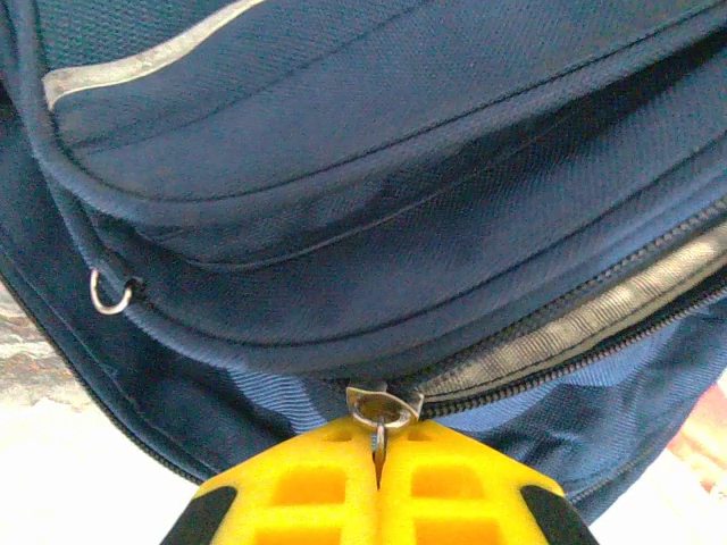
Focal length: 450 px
[INFO] the spot at (378,447) distance from the spot at (481,488) (mm): 18
[INFO] sensor-to-partly open zipper at (591,324) distance (mm): 85
[INFO] the spot at (428,401) depth value (mm): 85
[INFO] nearer to lens (the spot at (481,488) / the spot at (658,464)): spot at (481,488)
